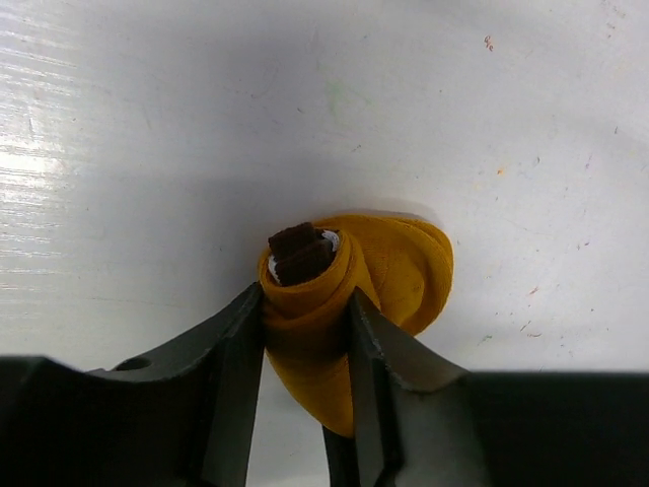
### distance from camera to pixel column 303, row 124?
134mm.

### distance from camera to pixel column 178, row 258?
141mm.

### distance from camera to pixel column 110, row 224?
126mm.

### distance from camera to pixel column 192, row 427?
66mm.

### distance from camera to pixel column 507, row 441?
30mm.

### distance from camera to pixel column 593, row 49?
165mm.

